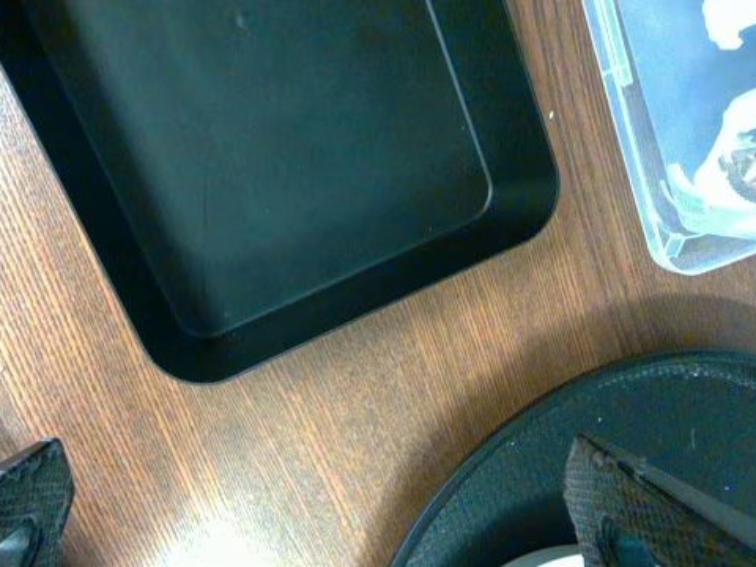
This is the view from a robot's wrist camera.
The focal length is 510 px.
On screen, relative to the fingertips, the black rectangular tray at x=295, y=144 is higher.
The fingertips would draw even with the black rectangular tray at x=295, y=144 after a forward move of 17.1 centimetres.
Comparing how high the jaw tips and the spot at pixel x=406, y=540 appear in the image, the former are higher.
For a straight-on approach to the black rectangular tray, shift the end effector 1.3 centimetres to the left and 2.6 centimetres up.
